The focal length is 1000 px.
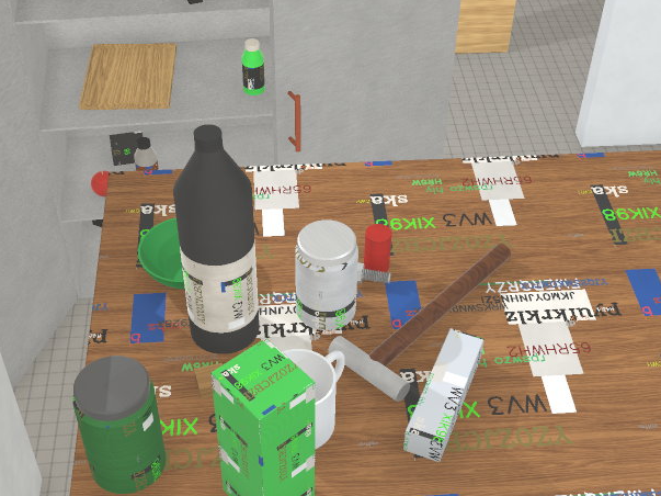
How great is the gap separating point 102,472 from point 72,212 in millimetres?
1276

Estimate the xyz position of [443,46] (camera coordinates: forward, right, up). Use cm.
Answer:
(203.6, 23.0, 40.9)

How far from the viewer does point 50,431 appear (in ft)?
7.027

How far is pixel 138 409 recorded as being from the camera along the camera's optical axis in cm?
102.5

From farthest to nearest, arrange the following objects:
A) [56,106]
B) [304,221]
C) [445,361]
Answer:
[56,106] → [304,221] → [445,361]

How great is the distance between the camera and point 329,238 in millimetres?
1220

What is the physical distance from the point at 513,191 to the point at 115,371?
70.1 centimetres

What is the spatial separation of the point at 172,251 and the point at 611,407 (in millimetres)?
611

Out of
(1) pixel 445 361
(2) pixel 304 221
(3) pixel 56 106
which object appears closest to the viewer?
(1) pixel 445 361

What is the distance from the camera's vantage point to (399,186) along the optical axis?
1.496 metres

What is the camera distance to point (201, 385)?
3.911 ft

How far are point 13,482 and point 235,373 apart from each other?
3.396 ft

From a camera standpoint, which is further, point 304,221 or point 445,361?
point 304,221

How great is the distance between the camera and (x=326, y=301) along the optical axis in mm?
1240

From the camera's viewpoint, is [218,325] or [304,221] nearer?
[218,325]

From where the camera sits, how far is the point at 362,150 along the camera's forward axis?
2.090 m

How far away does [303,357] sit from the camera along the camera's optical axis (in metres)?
1.159

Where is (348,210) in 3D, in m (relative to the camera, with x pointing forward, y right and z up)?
(1.455, 0.026, 0.055)

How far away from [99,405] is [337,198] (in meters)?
0.571

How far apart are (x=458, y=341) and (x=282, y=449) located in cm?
32.1

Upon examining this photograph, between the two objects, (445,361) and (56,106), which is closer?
(445,361)

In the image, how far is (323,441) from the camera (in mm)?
1155

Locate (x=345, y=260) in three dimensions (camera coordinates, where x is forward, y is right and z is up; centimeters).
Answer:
(120.8, 1.9, -1.5)
